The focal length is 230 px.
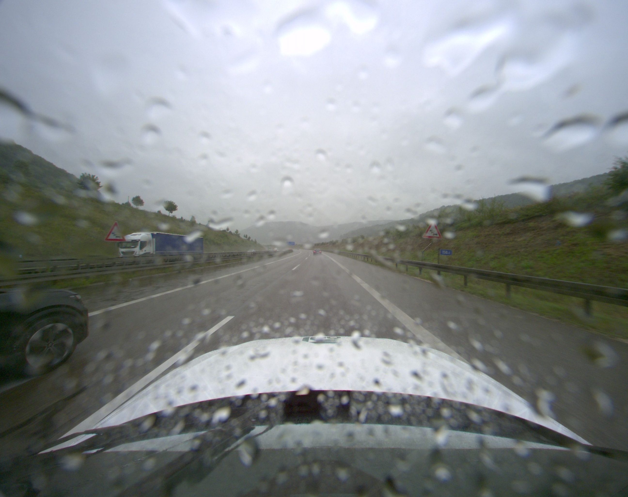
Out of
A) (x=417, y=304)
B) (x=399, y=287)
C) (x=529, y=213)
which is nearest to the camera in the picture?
(x=417, y=304)

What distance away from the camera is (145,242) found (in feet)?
43.0

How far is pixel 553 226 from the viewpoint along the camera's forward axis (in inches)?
473

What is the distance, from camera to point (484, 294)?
23.7 ft

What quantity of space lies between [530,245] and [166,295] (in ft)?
54.0

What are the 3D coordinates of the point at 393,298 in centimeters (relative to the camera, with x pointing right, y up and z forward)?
(226, -152, 707)

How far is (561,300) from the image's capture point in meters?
7.23

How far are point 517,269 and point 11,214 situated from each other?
57869 millimetres

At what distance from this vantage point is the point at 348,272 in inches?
578

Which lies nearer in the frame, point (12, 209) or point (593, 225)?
point (593, 225)

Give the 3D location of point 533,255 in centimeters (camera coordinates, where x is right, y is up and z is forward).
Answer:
(1005, -37, 1098)

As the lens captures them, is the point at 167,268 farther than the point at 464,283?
Yes

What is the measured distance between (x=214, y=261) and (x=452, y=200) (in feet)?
68.3

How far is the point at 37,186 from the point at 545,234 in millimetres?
81693

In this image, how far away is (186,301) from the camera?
7.07 metres

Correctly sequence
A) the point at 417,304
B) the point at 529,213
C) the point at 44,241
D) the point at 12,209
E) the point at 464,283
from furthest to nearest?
the point at 12,209, the point at 44,241, the point at 529,213, the point at 464,283, the point at 417,304

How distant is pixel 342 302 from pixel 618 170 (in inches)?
551

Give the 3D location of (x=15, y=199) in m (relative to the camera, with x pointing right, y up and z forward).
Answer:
(-51.17, 7.86, 39.65)

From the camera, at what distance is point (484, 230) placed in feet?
59.3

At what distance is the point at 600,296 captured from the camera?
447cm

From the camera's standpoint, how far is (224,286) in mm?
9649

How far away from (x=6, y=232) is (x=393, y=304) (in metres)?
46.0

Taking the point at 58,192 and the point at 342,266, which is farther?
the point at 58,192
